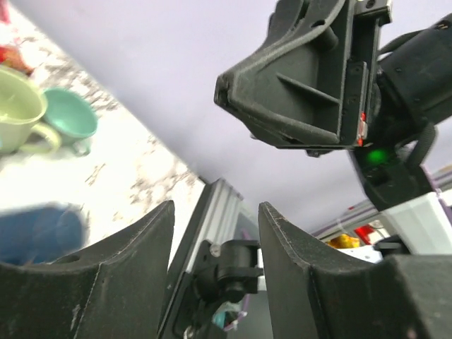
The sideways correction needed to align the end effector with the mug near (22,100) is 0.28 m to the left.
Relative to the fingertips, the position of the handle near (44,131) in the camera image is higher.
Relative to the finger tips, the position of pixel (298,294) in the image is lower.
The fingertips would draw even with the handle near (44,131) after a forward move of 0.20 m.
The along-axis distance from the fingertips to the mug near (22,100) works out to 0.24 m.
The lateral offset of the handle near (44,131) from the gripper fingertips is 0.24 m to the left.
